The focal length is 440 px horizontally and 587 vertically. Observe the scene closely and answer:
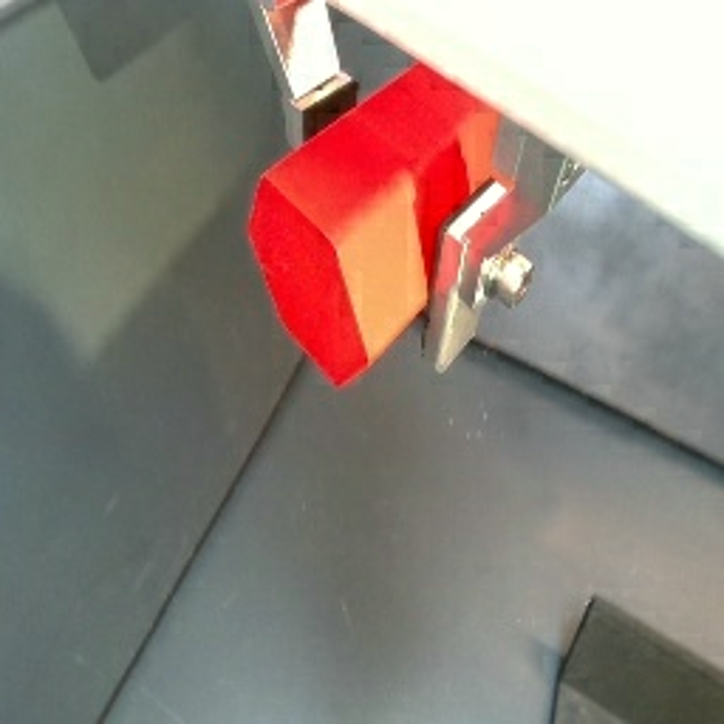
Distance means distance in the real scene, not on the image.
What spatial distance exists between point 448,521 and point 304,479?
0.309 feet

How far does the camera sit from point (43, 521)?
20.7cm

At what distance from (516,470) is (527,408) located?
4.1 centimetres

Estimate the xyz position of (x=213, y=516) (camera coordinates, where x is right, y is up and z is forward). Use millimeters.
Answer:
(-85, -69, 267)

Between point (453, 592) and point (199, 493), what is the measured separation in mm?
156

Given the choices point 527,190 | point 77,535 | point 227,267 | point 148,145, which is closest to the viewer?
point 527,190

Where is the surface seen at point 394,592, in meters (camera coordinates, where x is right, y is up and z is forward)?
(0.024, -0.100, 0.259)

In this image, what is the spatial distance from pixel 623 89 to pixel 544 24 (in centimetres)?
1.4

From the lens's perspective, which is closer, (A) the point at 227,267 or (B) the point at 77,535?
(B) the point at 77,535

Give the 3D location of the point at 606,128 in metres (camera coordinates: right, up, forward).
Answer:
(0.037, 0.026, 0.064)

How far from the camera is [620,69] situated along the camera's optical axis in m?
0.061

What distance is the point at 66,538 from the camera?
0.699 ft

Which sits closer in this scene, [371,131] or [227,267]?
[371,131]

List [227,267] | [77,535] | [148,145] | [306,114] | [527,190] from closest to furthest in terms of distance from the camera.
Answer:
[527,190] < [306,114] < [77,535] < [148,145] < [227,267]

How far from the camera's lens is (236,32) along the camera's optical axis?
0.292 metres

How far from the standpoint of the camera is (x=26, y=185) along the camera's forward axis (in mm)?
209

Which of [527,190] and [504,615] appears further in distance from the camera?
[504,615]

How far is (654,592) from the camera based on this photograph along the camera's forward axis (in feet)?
0.866

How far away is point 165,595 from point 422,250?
0.692 ft

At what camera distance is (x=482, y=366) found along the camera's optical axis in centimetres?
33.5

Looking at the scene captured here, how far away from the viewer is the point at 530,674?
24.2 centimetres

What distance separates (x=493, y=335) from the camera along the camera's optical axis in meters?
0.330

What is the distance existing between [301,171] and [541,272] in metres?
0.250
